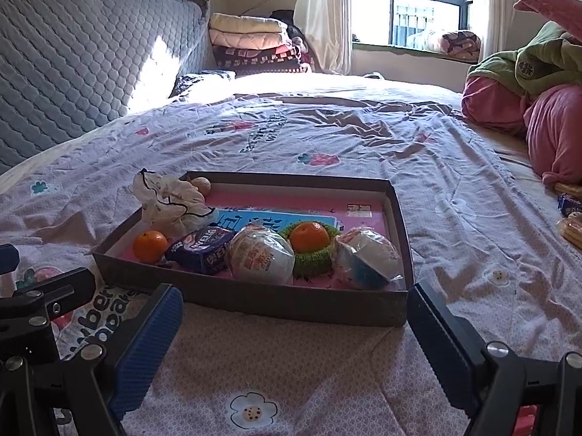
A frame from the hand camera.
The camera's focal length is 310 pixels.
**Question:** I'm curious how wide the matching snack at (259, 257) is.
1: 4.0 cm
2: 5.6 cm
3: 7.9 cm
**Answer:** 2: 5.6 cm

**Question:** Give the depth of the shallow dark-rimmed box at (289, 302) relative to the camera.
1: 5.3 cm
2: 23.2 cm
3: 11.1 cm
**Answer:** 2: 23.2 cm

